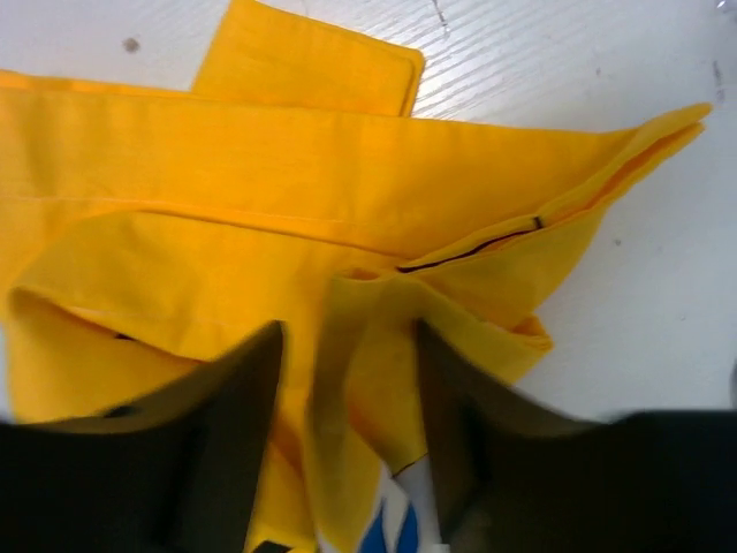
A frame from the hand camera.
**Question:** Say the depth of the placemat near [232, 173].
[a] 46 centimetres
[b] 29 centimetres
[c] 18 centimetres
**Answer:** c

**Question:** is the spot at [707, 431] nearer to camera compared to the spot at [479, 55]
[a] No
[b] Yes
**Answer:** b

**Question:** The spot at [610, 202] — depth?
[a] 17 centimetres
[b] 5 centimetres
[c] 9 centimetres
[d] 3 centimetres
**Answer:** a

